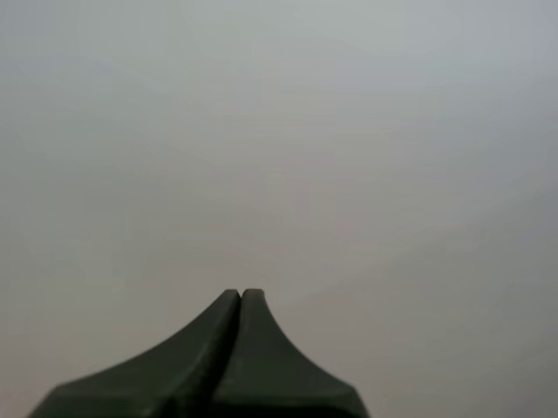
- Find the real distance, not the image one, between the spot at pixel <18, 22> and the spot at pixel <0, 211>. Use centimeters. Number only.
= 22.6
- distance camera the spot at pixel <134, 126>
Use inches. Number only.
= 14.9
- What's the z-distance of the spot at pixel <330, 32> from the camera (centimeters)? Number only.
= 34.2
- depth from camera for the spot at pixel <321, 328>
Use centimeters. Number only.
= 42.1
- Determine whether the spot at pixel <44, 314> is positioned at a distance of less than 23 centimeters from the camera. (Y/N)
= N.
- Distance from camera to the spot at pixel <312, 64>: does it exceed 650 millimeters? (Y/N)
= N.
